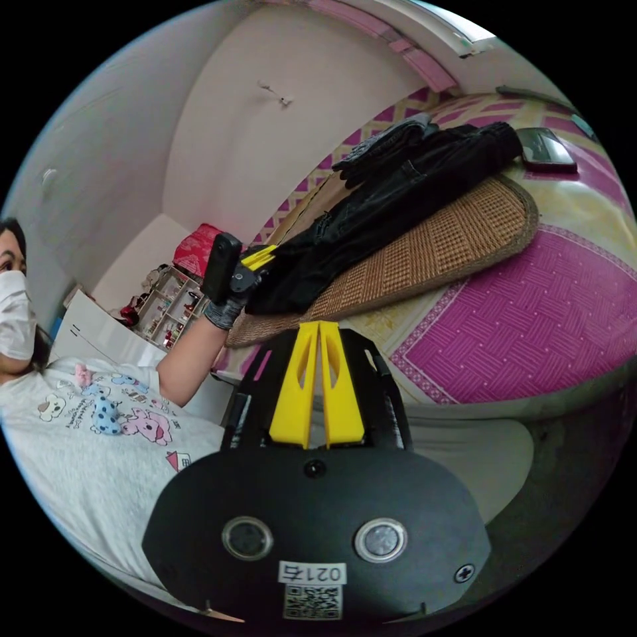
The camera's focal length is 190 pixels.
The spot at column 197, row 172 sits 2.11 m from the camera.
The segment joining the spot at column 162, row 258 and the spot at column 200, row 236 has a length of 0.89 m.
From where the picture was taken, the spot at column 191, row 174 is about 2.15 m away.
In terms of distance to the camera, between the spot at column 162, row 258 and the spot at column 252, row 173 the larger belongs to the spot at column 162, row 258.
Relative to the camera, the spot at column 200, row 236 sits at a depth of 2.96 m.
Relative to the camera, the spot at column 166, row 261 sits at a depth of 2.80 m.
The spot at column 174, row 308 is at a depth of 2.81 m.
